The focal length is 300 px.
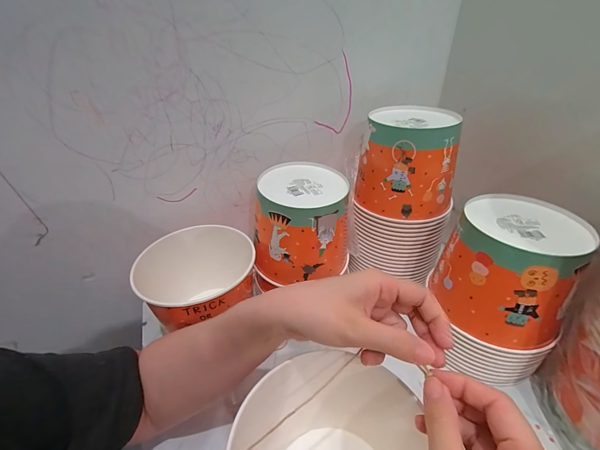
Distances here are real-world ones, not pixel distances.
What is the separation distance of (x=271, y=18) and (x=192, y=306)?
390mm

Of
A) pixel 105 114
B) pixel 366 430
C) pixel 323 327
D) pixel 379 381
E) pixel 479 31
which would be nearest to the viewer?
pixel 323 327

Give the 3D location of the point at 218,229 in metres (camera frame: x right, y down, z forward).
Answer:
(-0.132, 0.007, 0.483)

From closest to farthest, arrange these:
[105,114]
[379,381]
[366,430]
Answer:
[379,381]
[366,430]
[105,114]

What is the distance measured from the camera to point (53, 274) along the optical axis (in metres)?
0.464

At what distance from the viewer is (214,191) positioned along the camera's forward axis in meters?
0.502

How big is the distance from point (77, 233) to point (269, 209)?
0.304 metres

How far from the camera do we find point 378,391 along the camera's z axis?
0.287 m

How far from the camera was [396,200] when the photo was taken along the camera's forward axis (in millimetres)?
436

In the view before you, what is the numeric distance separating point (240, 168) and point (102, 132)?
0.194 m

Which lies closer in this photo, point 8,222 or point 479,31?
point 8,222

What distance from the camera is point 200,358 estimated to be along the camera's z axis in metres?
0.291

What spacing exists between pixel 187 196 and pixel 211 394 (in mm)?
299

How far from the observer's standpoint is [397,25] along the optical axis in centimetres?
46.2

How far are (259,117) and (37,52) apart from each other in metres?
0.269

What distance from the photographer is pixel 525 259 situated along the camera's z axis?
0.305 m

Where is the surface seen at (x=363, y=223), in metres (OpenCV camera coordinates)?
(0.105, -0.002, 0.492)

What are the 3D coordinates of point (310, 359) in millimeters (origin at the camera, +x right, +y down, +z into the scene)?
(10, 133, 294)

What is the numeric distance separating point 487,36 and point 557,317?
1.479 feet

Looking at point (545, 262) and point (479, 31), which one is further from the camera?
point (479, 31)

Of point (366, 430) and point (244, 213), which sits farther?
point (244, 213)

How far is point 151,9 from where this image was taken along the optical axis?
14.17 inches

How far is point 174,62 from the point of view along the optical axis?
0.392 metres
